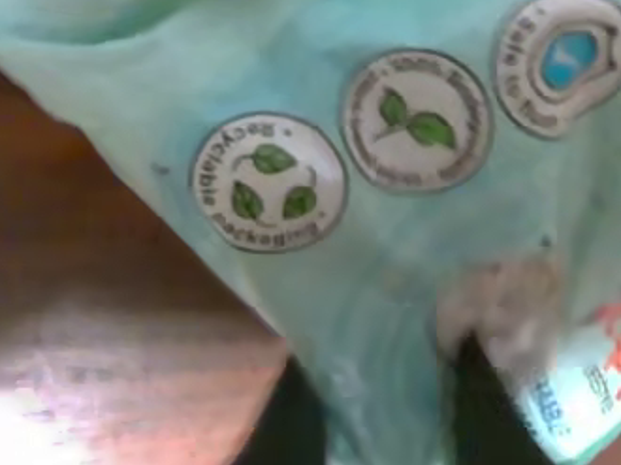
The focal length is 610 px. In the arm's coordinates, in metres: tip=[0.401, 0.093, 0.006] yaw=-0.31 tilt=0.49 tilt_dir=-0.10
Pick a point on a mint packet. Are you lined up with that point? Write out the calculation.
Mint packet: pixel (352, 76)
Going straight down, the gripper lands at: (330, 334)
Gap right in the image ≈ -0.008 m, after correcting for the viewing angle (in raw pixels, the point is right of the landing spot)
Gap up in the image ≈ 0.051 m
Image right, in the arm's axes = (cos(yaw), sin(yaw)) = (cos(-0.31), sin(-0.31)) = (0.952, -0.305)
Image up, in the arm's axes = (-sin(yaw), cos(yaw)) = (0.305, 0.952)
Move = gap right * image right + gap up * image up = -0.008 * (0.952, -0.305) + 0.051 * (0.305, 0.952) = (0.008, 0.051) m
New position = tip + move = (0.401, 0.093) + (0.008, 0.051) = (0.409, 0.144) m
Length of the move = sqrt(0.008^2 + 0.051^2) = 0.052 m
Lined up (within 0.02 m)? 0.052 >= 0.02, so no
